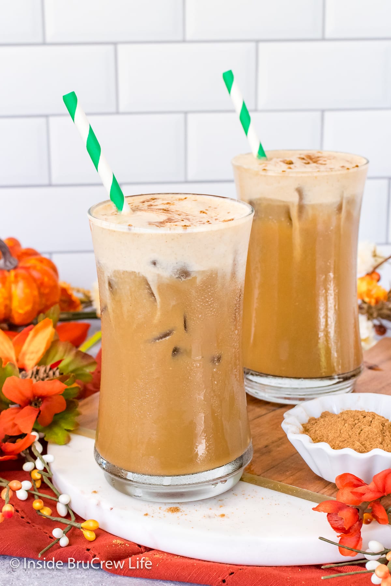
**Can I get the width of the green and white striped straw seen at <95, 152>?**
around 0.2 inches

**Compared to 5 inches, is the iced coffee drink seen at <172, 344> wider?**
no

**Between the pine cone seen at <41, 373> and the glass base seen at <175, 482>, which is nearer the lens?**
the glass base

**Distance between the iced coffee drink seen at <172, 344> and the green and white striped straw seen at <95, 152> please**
around 4.0 inches

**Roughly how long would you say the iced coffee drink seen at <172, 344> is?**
around 5.8 inches

